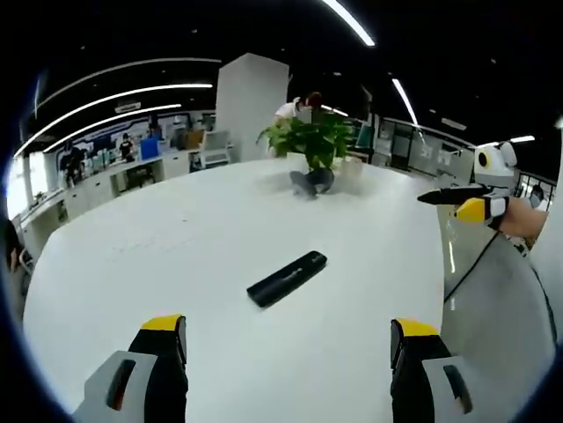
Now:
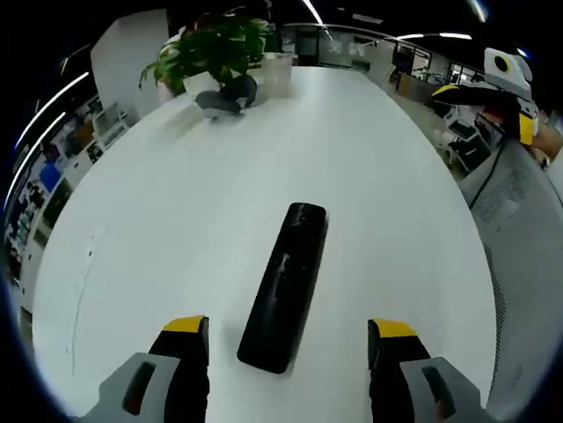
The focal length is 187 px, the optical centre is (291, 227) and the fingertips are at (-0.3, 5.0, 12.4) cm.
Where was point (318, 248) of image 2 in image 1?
[312, 274]
